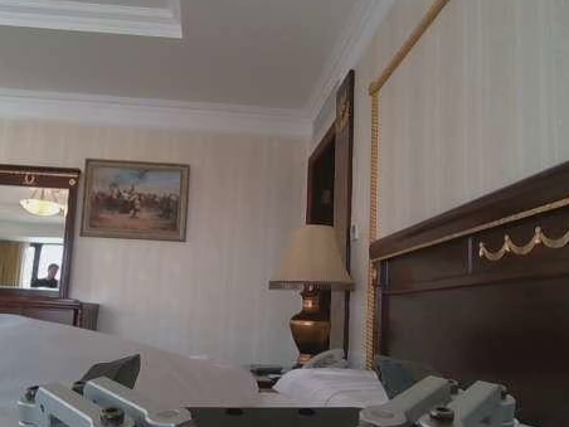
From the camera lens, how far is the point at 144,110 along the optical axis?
3.875 meters

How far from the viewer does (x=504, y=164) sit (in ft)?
4.413

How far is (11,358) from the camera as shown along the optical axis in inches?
24.59

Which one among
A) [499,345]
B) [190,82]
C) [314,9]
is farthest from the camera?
[190,82]

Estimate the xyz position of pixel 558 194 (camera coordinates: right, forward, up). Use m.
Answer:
(0.550, 1.055, 0.036)

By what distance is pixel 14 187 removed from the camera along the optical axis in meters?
3.559

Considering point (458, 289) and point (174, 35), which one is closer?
point (458, 289)

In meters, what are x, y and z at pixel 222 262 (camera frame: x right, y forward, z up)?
(-0.479, 3.733, -0.378)

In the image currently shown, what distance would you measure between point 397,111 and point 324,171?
1.550m

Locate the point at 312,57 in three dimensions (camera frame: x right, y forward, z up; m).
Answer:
(0.172, 3.253, 0.990)

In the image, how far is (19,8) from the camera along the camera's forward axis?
2.833 m

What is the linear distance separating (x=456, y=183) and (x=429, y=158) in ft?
0.792

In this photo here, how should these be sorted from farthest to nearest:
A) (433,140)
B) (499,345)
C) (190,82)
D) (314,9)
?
1. (190,82)
2. (314,9)
3. (433,140)
4. (499,345)

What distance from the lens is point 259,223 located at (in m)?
3.842

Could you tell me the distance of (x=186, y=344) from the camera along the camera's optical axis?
356.4cm

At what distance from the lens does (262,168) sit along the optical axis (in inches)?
154.87

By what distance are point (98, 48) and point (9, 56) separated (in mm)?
658

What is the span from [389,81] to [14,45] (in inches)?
94.22

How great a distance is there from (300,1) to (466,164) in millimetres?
1594

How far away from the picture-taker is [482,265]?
1315 mm

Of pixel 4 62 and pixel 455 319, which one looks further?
pixel 4 62

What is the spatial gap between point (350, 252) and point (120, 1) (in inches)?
76.56

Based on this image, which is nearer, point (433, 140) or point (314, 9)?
point (433, 140)
